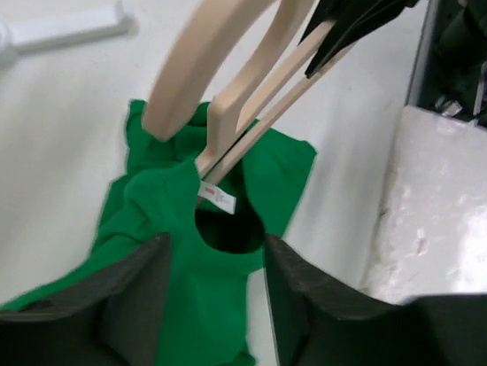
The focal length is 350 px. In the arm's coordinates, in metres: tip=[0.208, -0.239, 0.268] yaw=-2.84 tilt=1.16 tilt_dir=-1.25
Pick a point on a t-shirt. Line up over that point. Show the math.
T-shirt: pixel (204, 363)
Where the gripper would land: (234, 277)
Gap right in the image ≈ -0.025 m
Gap up in the image ≈ -0.081 m
Image right, in the arm's axes = (cos(yaw), sin(yaw)) = (cos(-2.84), sin(-2.84)) = (-0.955, -0.297)
Image up, in the arm's axes = (-sin(yaw), cos(yaw)) = (0.297, -0.955)
Move = gap right × image right + gap up × image up = -0.025 × (-0.955, -0.297) + (-0.081) × (0.297, -0.955) = (0.000, 0.085) m
Target = tip + move = (0.208, -0.239) + (0.000, 0.085) = (0.208, -0.154) m
Distance to move = √(0.000² + 0.085²) = 0.085 m
Lined up already (within 0.02 m)? 0.085 ≥ 0.02, so no
